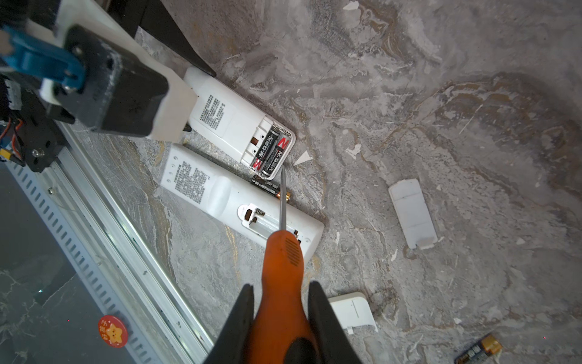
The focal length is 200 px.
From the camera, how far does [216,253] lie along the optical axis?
0.243 metres

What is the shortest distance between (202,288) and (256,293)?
0.234 ft

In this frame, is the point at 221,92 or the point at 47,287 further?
the point at 47,287

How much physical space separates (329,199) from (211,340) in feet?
0.757

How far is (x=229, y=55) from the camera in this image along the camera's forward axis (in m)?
0.209

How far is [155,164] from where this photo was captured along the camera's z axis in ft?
0.809

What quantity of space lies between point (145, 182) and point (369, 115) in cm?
26.5

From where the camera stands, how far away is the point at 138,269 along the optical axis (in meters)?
0.274

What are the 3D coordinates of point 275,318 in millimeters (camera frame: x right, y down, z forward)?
(-1, 44, 69)

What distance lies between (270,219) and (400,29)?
19.6 centimetres

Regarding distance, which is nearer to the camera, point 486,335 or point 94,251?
point 486,335

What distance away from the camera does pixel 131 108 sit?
8.7cm

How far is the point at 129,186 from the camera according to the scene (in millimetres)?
259

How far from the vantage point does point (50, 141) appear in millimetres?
268

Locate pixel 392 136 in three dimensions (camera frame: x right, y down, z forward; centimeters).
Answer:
(10.5, -3.6, 18.5)

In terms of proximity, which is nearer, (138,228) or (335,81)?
(335,81)

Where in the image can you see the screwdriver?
[283,261]

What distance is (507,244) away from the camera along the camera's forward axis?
6.91 inches
